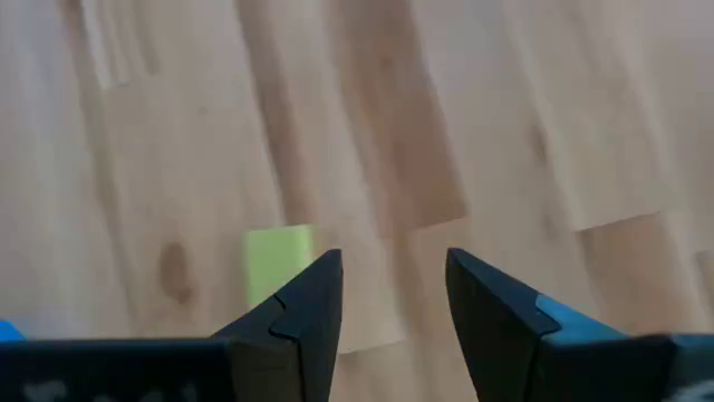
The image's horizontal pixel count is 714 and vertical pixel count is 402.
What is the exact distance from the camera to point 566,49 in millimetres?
169

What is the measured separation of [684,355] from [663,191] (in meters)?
0.165

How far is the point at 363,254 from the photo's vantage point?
0.580ft

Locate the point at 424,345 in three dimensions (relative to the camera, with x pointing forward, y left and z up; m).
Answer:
(0.172, -0.030, -0.069)

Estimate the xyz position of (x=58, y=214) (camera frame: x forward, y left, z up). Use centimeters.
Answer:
(19.7, 16.8, -0.7)

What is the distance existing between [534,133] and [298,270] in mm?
128

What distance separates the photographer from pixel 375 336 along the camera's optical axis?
175mm

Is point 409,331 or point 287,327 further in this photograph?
point 409,331

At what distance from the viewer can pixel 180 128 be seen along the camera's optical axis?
0.191 m

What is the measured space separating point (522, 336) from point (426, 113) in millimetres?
130

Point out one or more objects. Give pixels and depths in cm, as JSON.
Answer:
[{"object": "green block", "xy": [279, 262], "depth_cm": 16.6}]

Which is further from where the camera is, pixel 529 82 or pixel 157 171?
pixel 157 171

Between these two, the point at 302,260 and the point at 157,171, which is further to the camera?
the point at 157,171

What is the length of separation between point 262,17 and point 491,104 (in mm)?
125

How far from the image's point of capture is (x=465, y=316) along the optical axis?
0.292ft

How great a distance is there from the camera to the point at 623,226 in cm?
16.3

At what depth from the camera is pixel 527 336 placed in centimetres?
6.3

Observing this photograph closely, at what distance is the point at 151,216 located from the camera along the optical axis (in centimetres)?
19.1
